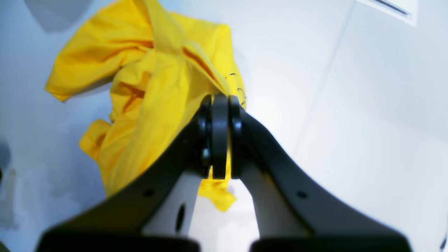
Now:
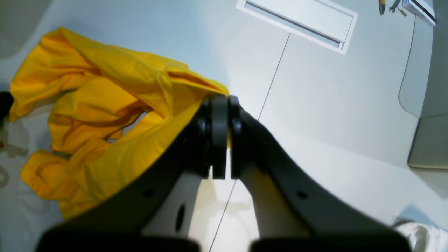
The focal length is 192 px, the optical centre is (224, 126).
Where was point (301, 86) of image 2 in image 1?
[366, 57]
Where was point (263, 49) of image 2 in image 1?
[321, 16]
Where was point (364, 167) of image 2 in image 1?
[441, 150]
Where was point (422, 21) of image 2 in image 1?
out of view
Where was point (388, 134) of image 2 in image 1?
out of view
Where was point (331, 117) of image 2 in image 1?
[402, 92]
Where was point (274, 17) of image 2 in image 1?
out of view
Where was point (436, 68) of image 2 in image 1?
out of view
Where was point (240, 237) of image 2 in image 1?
hidden
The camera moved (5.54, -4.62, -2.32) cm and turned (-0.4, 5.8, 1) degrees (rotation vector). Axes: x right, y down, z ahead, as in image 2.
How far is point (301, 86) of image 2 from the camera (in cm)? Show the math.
Match in image 1: (366, 57)
Lens distortion: small
Corrected for the turn = (366, 57) rotated by (0.4, -5.8, -1) degrees = (337, 58)
Shift in x = 337 − 301 = 36 px
Pixels from centre = 337 − 224 = 113 px
Depth = (focal length × move right − pixels from centre × move ahead) / shift = (192 × 5.54 − 113 × (-2.32)) / 36 = (1063.68 − (-262.16)) / 36 = 1325.84 / 36 = 36.8 cm
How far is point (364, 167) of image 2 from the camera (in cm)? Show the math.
Match in image 1: (441, 150)
Lens distortion: too large to triangulate
Depth by eye ≈ 36.5 cm
